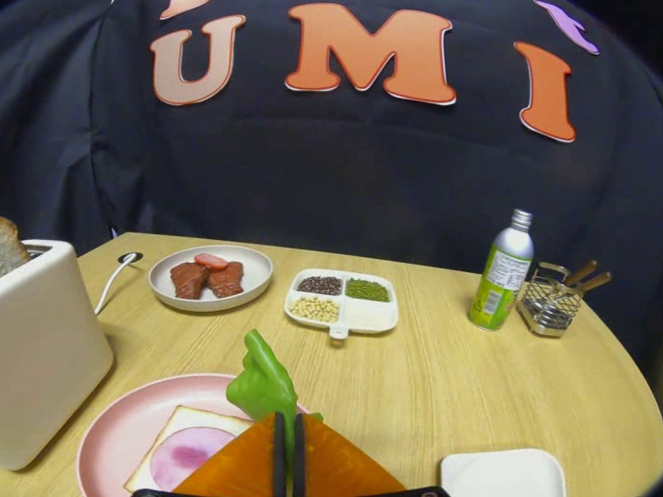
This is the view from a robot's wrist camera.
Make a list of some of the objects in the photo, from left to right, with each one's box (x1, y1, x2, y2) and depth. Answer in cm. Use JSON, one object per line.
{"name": "bread slice", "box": [123, 405, 252, 492], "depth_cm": 24.0}
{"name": "white round plate", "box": [148, 245, 273, 312], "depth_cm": 57.0}
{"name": "pink ham slice", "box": [149, 427, 234, 491], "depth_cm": 19.7}
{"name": "brown meat piece", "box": [170, 262, 210, 300], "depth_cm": 48.5}
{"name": "brown meat piece", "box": [207, 262, 244, 298], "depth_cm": 50.2}
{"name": "white divided tray", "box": [284, 268, 398, 340], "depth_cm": 44.0}
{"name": "green bottle", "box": [469, 209, 534, 330], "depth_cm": 35.6}
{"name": "metal wire basket", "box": [518, 262, 583, 338], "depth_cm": 38.2}

